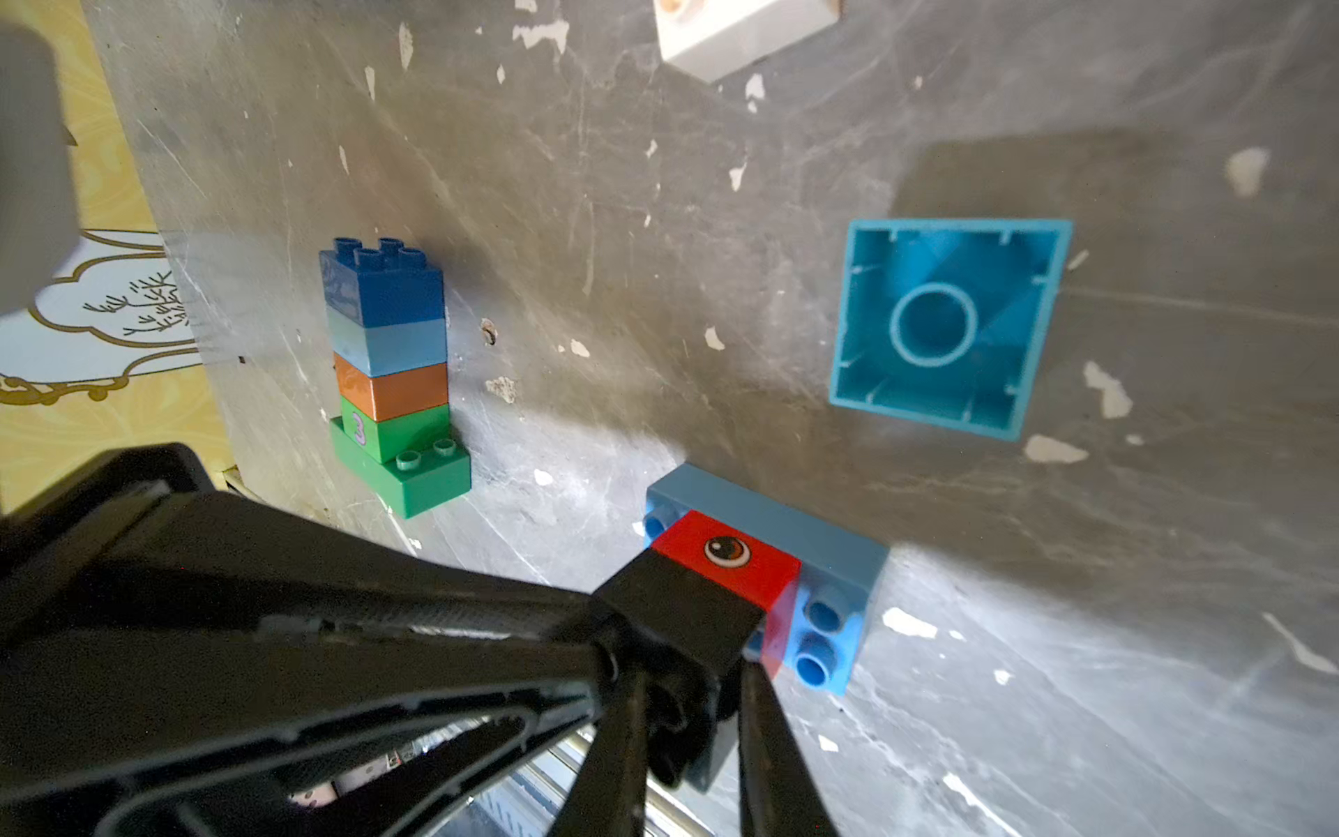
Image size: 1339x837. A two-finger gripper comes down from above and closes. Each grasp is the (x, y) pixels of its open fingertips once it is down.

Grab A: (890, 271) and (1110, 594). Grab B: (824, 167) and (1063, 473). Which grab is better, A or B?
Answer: B

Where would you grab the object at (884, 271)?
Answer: [[803, 300], [1124, 329]]

